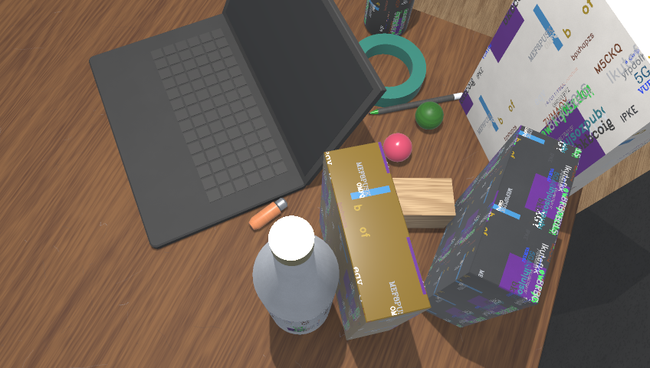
* **farther from viewpoint the laptop @ (233, 110) vs the box @ (369, 242):** the laptop
* **the spot at pixel (415, 202) depth beyond the spot at pixel (345, 221):** 18.0 centimeters
* **camera range to the spot at pixel (610, 240):** 91.7 centimeters
* **direct distance the laptop @ (233, 110)–the box @ (369, 242):** 35.7 centimeters
